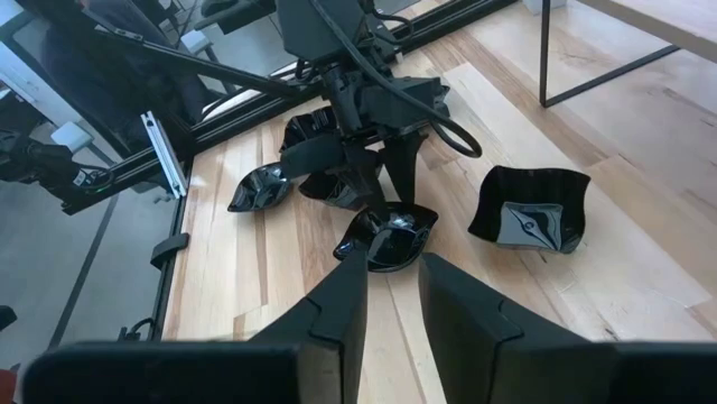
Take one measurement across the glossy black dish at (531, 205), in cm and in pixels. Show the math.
Physical size ≈ 7.2 cm
Edge pixels: (524, 246), (533, 170)
Size in pixels = √((533 - 524)² + (246 - 170)²) = 77 px
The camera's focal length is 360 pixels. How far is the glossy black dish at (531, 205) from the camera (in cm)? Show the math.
Distance from the camera = focal length × physical size / size in pixels = 360 × 7.2 / 77 = 33.7 cm
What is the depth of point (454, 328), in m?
0.077
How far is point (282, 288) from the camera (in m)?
0.402
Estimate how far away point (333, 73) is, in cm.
33.7
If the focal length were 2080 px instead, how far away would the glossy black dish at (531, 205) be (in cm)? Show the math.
Distance from the camera = focal length × physical size / size in pixels = 2080 × 7.2 / 77 = 194.5 cm
